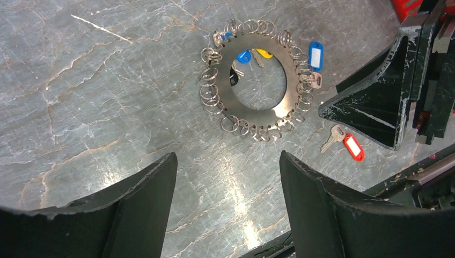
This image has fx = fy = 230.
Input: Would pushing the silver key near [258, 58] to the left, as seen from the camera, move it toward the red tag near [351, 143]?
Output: No
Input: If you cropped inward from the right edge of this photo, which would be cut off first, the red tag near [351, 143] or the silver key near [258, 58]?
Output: The red tag
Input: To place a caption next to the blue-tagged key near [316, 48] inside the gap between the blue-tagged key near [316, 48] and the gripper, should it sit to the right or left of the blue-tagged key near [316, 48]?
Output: Left
